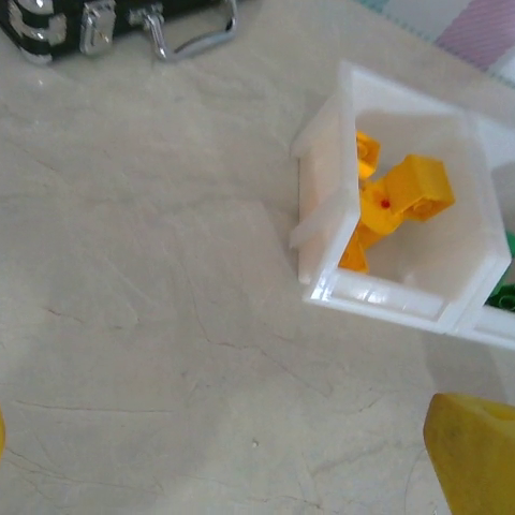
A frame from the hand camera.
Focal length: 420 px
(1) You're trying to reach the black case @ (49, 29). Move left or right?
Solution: left
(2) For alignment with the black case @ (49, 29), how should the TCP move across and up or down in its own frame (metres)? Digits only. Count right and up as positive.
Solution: (-0.11, 0.09)
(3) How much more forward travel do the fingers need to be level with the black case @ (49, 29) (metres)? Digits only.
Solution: 0.26
